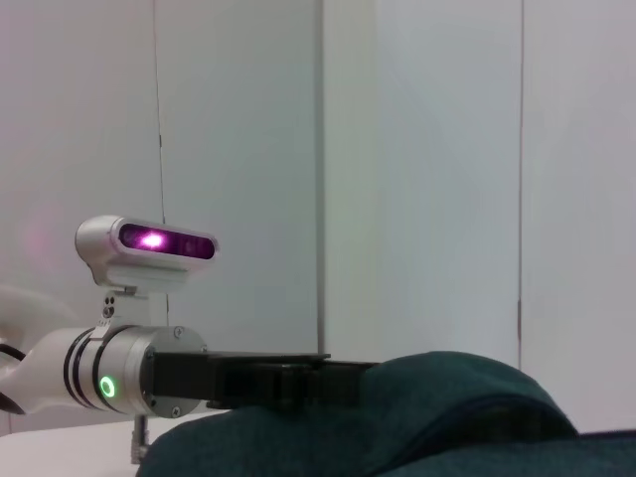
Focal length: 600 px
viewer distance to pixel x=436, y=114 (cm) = 86
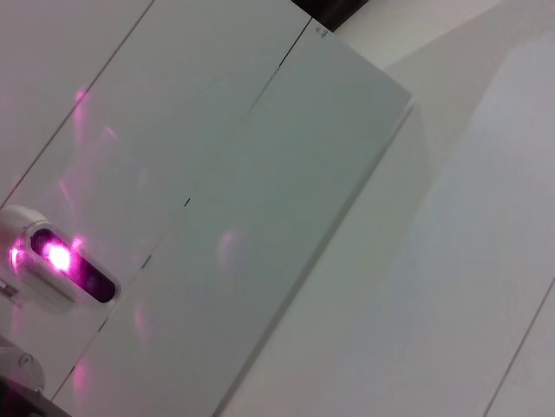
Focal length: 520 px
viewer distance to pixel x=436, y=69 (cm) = 146
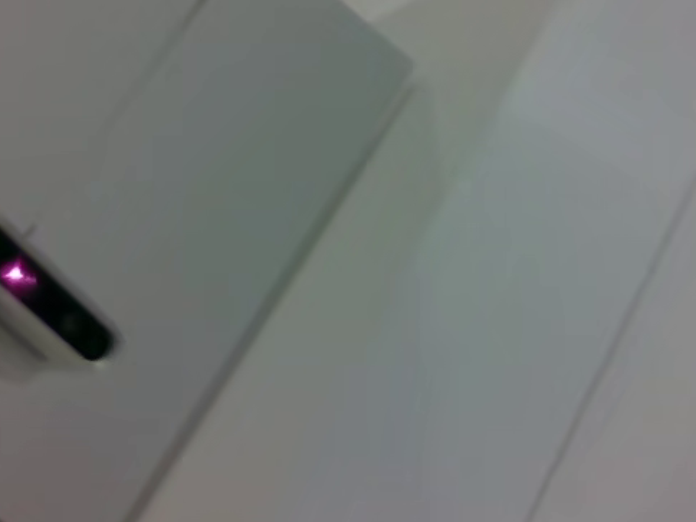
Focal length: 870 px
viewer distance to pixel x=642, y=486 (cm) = 63
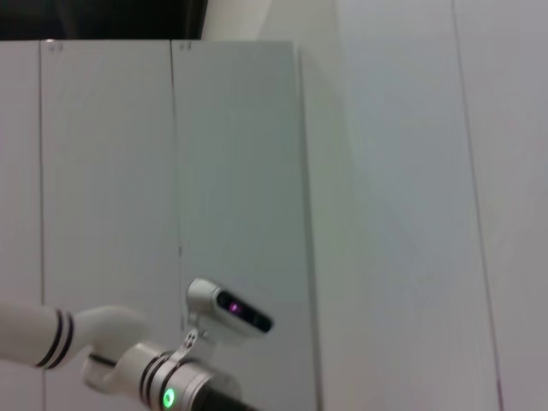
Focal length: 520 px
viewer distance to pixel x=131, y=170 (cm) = 144
